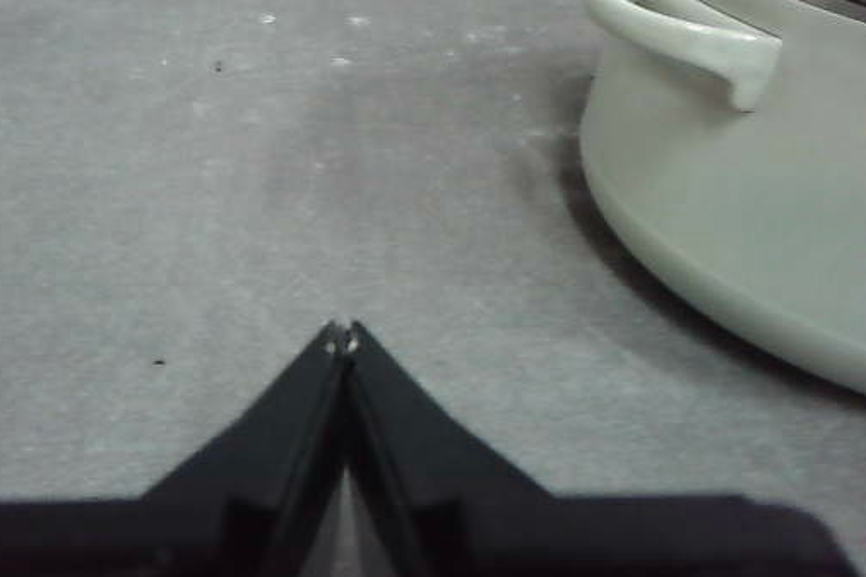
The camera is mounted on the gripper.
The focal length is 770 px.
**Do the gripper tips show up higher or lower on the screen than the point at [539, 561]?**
Higher

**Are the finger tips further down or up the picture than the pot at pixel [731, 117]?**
Down

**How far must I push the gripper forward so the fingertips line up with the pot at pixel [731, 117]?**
12.5 cm

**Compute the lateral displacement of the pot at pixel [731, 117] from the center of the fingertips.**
Right 12.3 cm

